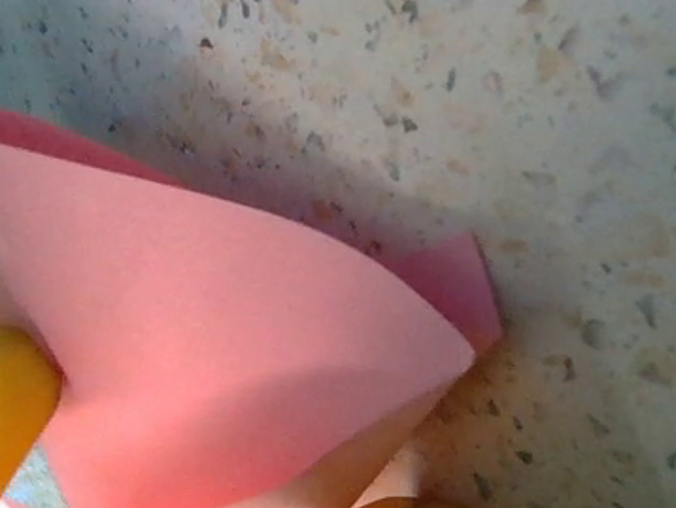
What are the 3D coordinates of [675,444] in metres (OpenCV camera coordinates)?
(0.028, 0.016, 0.059)

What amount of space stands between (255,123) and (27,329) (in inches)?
2.09

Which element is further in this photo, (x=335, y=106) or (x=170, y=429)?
(x=170, y=429)

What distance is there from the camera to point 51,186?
0.327 ft

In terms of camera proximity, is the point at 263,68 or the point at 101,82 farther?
the point at 101,82

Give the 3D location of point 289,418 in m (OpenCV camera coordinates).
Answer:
(-0.006, 0.020, 0.091)

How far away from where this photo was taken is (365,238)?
0.080 meters

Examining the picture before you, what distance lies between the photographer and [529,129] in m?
0.059

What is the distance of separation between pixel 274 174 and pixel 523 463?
43 millimetres

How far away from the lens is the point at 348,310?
7.8 cm

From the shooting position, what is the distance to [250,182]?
0.094 m

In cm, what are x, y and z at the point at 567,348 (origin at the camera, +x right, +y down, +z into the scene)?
(2.0, 0.8, 6.4)

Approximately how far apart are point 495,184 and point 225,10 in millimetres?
39

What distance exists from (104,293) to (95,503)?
0.048m

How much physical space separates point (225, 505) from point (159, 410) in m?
0.017

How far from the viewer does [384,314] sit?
0.075 meters

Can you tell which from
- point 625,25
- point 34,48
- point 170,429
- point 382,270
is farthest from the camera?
point 34,48

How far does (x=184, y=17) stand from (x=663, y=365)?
0.067 m

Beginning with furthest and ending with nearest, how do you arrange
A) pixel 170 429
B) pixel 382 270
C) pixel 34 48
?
pixel 34 48
pixel 170 429
pixel 382 270

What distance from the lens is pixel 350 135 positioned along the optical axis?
7.6cm

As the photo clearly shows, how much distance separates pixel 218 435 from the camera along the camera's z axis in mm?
101

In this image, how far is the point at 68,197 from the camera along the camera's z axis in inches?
3.89

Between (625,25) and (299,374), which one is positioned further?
(299,374)
